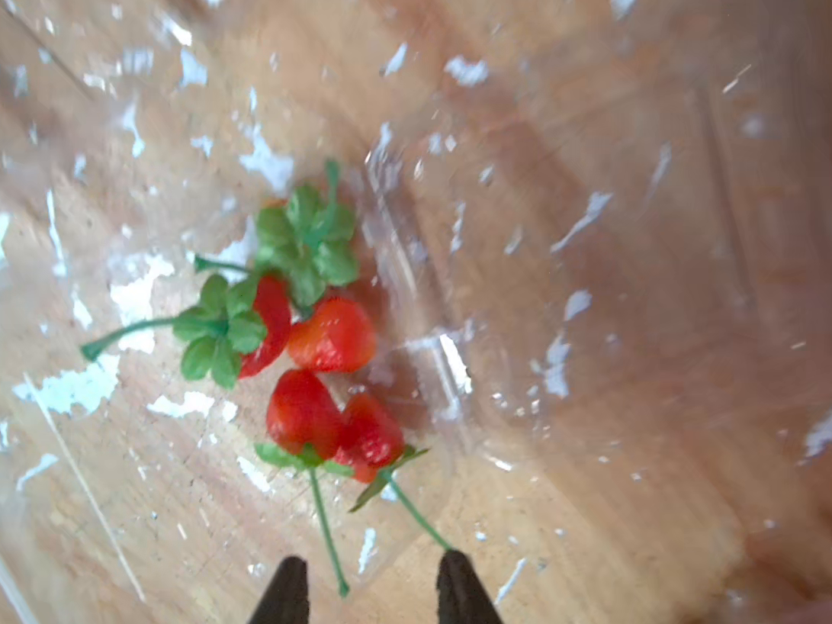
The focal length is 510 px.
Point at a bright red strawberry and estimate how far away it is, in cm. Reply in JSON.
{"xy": [332, 342], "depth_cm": 13.8}
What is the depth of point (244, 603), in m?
0.19
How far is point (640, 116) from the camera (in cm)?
14.5
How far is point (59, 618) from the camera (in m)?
0.19
